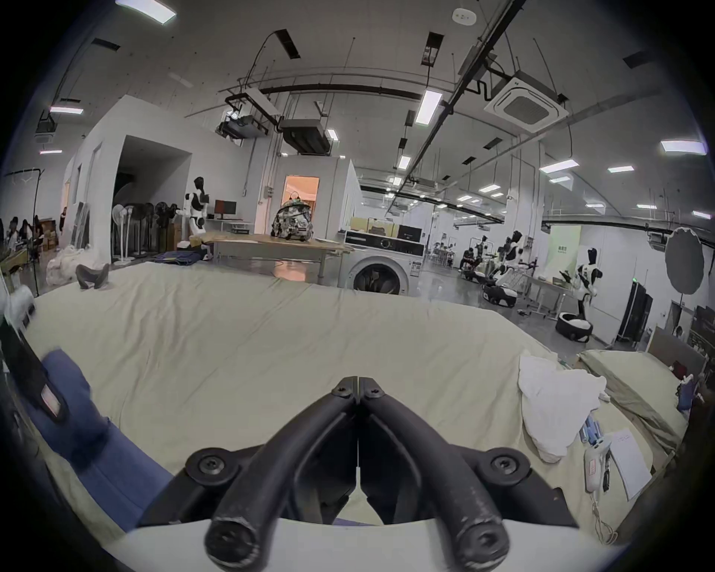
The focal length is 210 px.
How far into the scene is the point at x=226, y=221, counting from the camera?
4.69 m
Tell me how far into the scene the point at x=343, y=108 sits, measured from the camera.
5.44 m
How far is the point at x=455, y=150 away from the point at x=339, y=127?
4.77 m
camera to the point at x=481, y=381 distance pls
0.41 m
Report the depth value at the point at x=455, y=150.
7.00 m
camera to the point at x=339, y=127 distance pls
6.70 m
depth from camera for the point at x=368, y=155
7.70 m
